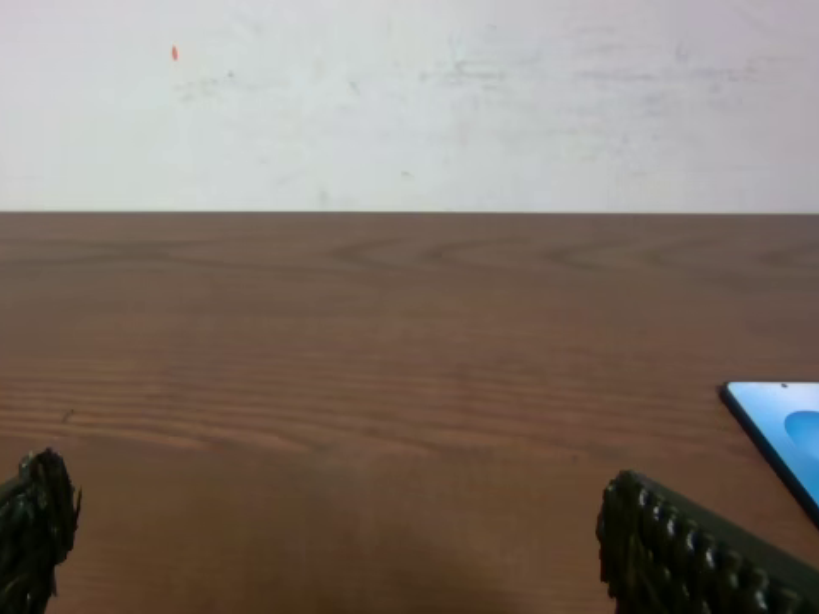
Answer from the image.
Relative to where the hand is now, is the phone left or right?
right
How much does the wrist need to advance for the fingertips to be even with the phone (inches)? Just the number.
7.3
